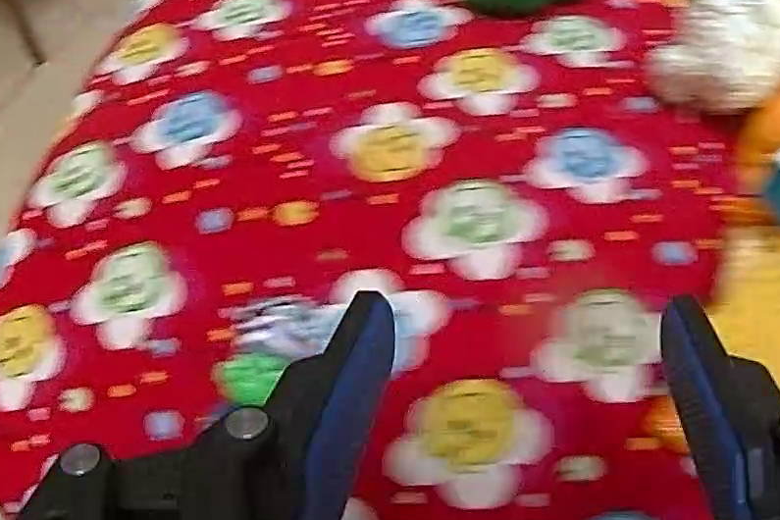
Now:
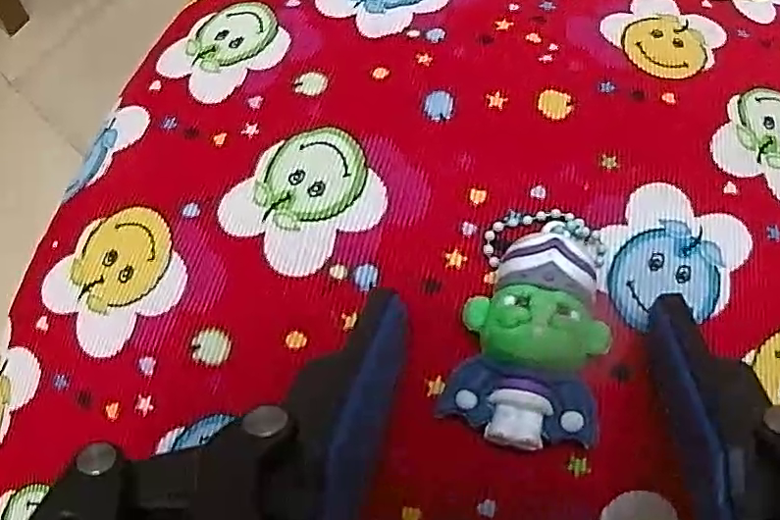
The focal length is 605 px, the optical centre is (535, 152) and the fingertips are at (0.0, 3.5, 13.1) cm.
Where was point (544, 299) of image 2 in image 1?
[268, 362]
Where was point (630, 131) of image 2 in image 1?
[351, 230]
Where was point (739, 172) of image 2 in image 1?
[436, 255]
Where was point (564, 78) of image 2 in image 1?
[306, 189]
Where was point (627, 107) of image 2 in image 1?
[352, 209]
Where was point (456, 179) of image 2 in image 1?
[221, 276]
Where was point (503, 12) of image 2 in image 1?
[268, 136]
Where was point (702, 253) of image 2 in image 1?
[397, 323]
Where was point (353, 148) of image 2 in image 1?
[157, 257]
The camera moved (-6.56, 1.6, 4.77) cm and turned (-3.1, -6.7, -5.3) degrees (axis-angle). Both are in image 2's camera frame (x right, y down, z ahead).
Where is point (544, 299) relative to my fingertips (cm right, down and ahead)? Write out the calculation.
Match in image 1: (268, 362)
Lens distortion: too large to triangulate
Estimated depth ≈ 11.2 cm
Right of the camera = (x − centre x) × depth / focal length = (544 − 535) × 11.2 / 605 = 0.2 cm
Down from the camera = (y − centre y) × depth / focal length = (299 − 152) × 11.2 / 605 = 2.7 cm
From the fingertips = (right, down, depth) − fingertips = (0.2, 2.7, 11.2) − (0.0, 3.5, 13.1) = (0.2, -0.8, -1.9) cm
Between the fingers? maybe
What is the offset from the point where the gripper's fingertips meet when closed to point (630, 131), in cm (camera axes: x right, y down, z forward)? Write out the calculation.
Match in image 1: (351, 230)
Lens distortion: small
Corrected for the turn = (351, 230) rotated by (3.1, 6.7, 5.3) degrees = (422, 182)
Shift in x = 422 − 630 = -208 px
Pixels from centre = 422 − 535 = -113 px
Depth = (focal length × move right − pixels from centre × move ahead) / shift = (605 × (-6.56) − (-113) × 4.77) / (-208) = (-3968.8 − (-539.01)) / (-208) = -3429.79 / (-208) = 16.5 cm
Right of the camera = (x − centre x) × depth / focal length = (630 − 535) × 16.5 / 605 = 2.6 cm
Down from the camera = (y − centre y) × depth / focal length = (131 − 152) × 16.5 / 605 = -0.6 cm
From the fingertips = (right, down, depth) − fingertips = (2.6, -0.6, 16.5) − (0.0, 3.5, 13.1) = (2.6, -4.1, 3.4) cm
Between the fingers? no
